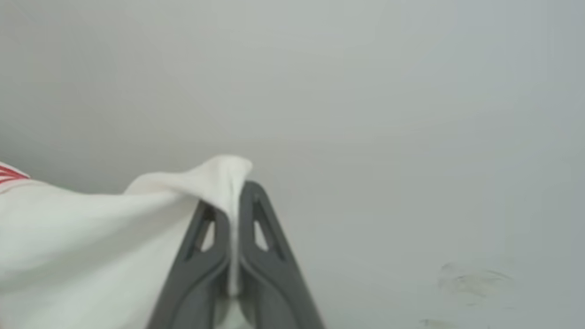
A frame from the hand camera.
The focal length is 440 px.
camera-to-pale wall located at (505, 78) distance ... 0.449 metres.
the surface at (285, 60) observed depth ... 0.469 metres.
the surface at (36, 153) depth from viewpoint ... 0.596 metres.
